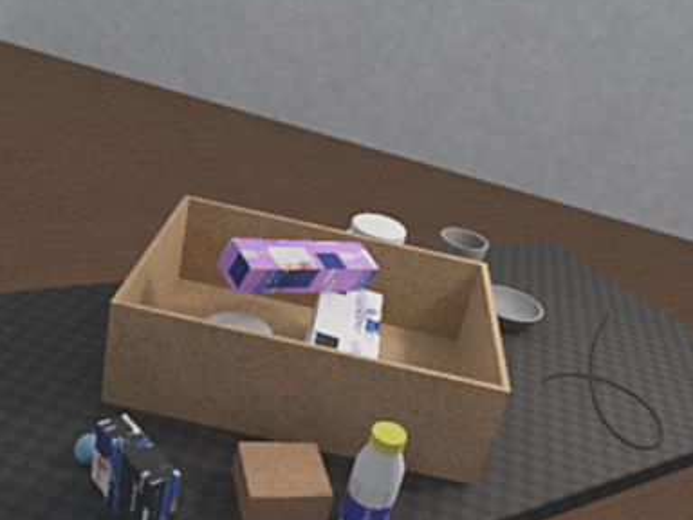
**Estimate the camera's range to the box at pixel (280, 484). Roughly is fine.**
From the lens, the box at pixel (280, 484) is about 0.75 m away.

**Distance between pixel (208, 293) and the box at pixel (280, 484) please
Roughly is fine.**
The actual distance between pixel (208, 293) and the box at pixel (280, 484) is close to 0.41 m.

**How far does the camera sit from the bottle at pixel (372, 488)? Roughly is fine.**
Relative to the camera, the bottle at pixel (372, 488) sits at a depth of 0.72 m.

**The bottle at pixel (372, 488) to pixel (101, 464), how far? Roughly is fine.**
The bottle at pixel (372, 488) and pixel (101, 464) sit about 0.24 m from each other.

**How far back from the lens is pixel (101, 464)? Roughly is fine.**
Pixel (101, 464) is at a depth of 0.72 m.

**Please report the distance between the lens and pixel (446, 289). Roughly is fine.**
In camera coordinates, pixel (446, 289) has a depth of 1.10 m.

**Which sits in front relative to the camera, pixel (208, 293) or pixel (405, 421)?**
From the camera's viewpoint, the closer of pixel (208, 293) and pixel (405, 421) is pixel (405, 421).

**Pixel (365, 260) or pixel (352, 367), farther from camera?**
Checking pixel (365, 260) against pixel (352, 367), the farther from the camera turns out to be pixel (365, 260).

